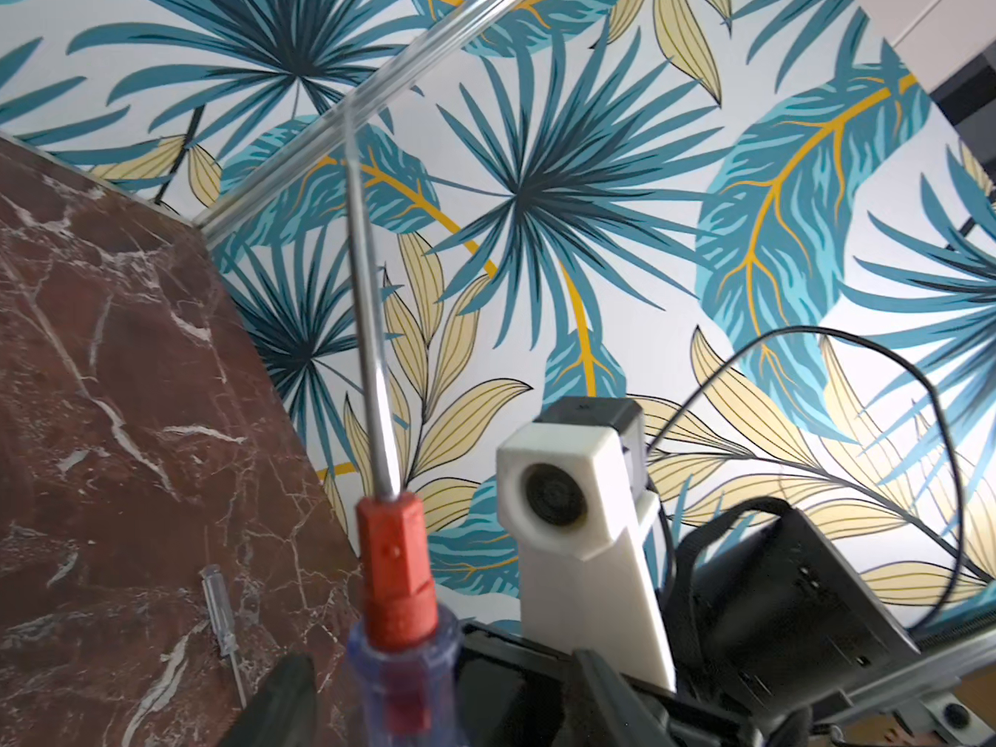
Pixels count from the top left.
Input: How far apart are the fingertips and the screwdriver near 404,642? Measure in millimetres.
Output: roughly 18 millimetres
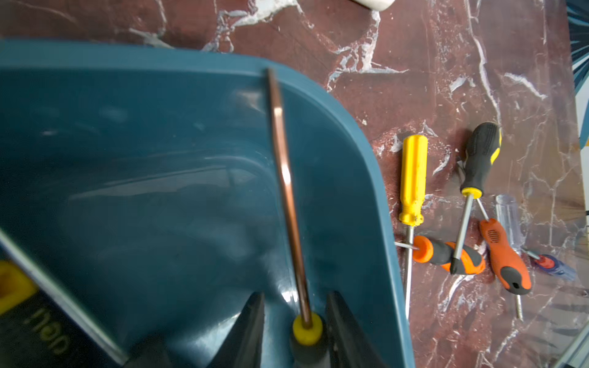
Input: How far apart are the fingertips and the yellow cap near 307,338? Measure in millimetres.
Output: roughly 15 millimetres
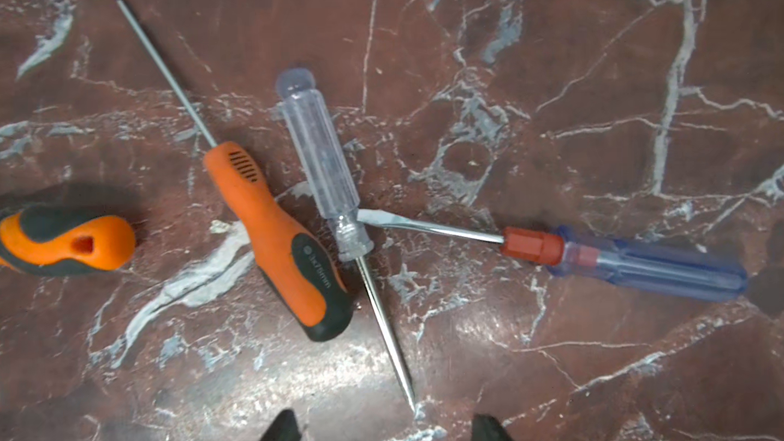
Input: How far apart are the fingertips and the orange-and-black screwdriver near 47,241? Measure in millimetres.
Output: roughly 141 millimetres
